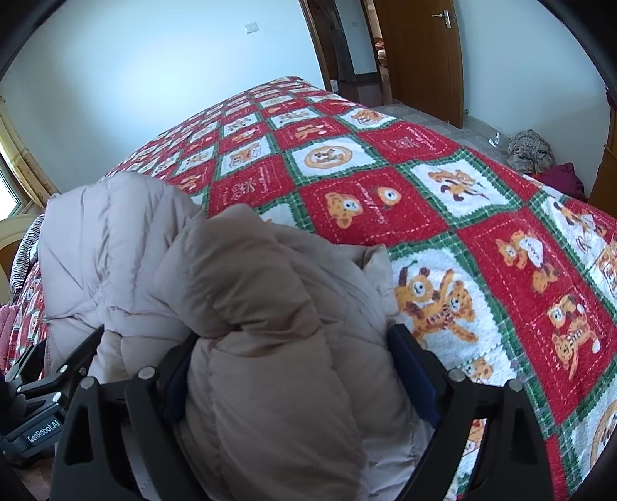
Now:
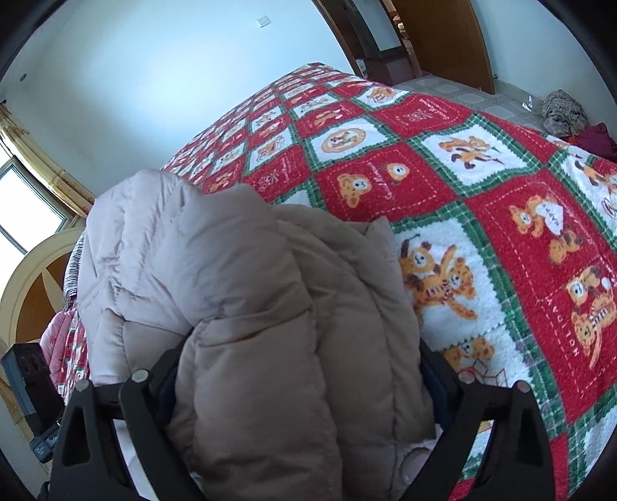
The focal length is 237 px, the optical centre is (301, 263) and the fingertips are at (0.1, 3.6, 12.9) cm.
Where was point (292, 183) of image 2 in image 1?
[271, 195]
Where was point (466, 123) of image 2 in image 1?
[452, 156]
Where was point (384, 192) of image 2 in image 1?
[376, 216]
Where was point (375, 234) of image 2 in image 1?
[374, 268]
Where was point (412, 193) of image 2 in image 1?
[405, 219]
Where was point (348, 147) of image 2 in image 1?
[334, 164]
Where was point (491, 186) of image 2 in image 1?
[479, 220]
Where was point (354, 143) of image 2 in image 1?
[340, 161]
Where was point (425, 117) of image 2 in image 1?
[412, 146]
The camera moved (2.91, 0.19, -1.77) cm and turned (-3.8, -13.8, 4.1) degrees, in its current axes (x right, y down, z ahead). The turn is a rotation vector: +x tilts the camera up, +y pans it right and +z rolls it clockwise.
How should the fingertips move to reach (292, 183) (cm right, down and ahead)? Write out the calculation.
Match in image 1: (271, 195)
Lens distortion: small
Corrected for the turn = (271, 195) rotated by (3.8, 13.8, -4.1) degrees = (323, 178)
Disparity in x = 323 - 292 = 31 px
Pixels from centre = 323 - 301 = 22 px
Depth = (focal length * move right - pixels from centre * move ahead) / disparity = (237 * 2.91 - 22 * (-1.77)) / 31 = (689.67 - (-38.94)) / 31 = 728.61 / 31 = 23.5 cm
Right of the camera ≈ -0.9 cm
Down from the camera ≈ -8.2 cm
Offset = (right, down, depth) - fingertips = (-0.9, -8.2, 23.5) - (0.1, 3.6, 12.9) = (-1.0, -11.8, 10.6) cm
If I closed now, would that point be between the fingertips? no
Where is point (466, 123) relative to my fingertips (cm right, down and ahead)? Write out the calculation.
Match in image 1: (452, 156)
Lens distortion: too large to triangulate
Depth by eye ≈ 16.2 cm
Right of the camera ≈ 16.5 cm
Down from the camera ≈ -14.1 cm
Offset = (right, down, depth) - fingertips = (16.5, -14.1, 16.2) - (0.1, 3.6, 12.9) = (16.4, -17.7, 3.3) cm
If I closed now, would that point be between the fingertips? no
